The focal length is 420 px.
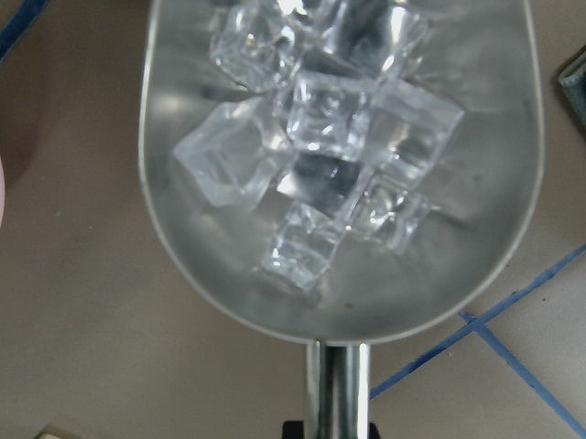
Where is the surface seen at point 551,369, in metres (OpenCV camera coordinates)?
(0.247, 0.146, 0.404)

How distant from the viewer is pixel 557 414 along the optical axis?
0.436 meters

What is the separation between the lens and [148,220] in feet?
0.989

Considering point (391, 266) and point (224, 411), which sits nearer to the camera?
point (391, 266)

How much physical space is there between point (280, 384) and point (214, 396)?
6.1 cm

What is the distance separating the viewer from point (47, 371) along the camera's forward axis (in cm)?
35.7

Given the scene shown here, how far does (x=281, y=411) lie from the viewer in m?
0.401

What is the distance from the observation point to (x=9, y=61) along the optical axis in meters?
0.248

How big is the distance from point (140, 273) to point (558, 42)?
0.327 m

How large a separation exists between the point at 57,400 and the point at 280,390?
197 millimetres

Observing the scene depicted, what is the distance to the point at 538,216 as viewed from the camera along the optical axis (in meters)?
0.326

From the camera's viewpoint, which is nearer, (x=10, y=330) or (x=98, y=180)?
(x=98, y=180)

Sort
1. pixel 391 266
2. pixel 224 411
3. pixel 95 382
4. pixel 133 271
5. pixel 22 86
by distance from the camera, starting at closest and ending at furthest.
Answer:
pixel 391 266, pixel 22 86, pixel 133 271, pixel 95 382, pixel 224 411

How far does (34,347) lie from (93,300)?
0.072 meters

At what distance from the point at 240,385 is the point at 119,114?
0.829 feet

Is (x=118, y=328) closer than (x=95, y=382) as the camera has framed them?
Yes

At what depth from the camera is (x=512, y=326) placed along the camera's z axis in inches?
14.77

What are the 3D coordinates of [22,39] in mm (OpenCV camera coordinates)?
(-157, -104, 244)

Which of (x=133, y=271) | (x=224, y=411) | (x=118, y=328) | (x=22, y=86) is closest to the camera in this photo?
(x=22, y=86)

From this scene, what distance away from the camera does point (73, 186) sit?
0.286 m

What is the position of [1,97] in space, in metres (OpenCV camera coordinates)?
(-0.178, -0.074, 0.257)

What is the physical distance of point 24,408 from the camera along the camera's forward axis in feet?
1.227

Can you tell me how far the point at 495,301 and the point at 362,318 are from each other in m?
0.257
